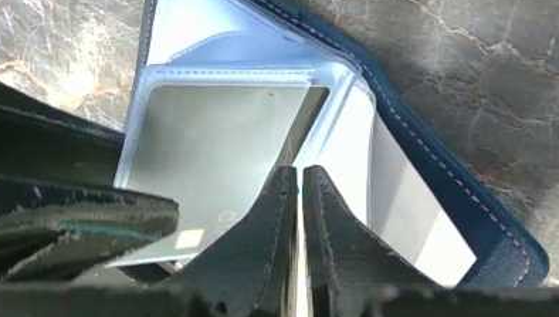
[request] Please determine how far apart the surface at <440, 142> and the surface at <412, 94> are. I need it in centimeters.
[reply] 1.6 centimeters
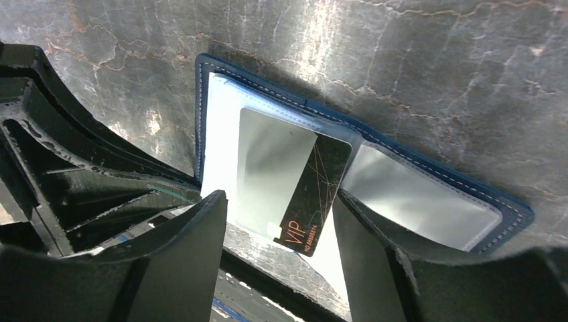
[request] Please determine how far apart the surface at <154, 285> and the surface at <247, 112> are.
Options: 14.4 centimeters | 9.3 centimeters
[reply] 9.3 centimeters
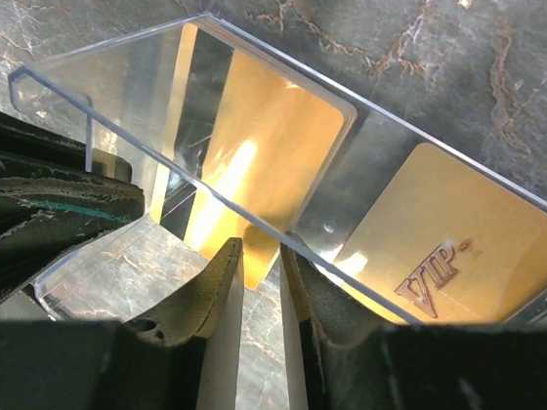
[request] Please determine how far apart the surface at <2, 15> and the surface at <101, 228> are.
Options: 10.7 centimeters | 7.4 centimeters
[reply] 10.7 centimeters
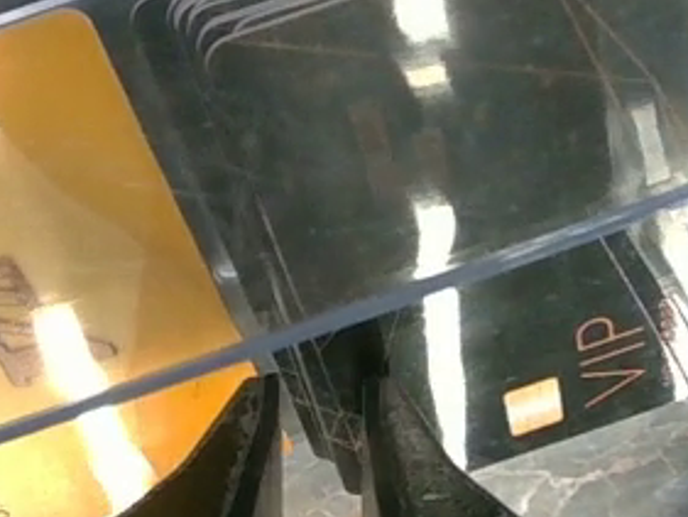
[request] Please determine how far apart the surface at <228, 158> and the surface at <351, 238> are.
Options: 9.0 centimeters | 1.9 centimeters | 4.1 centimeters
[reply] 1.9 centimeters
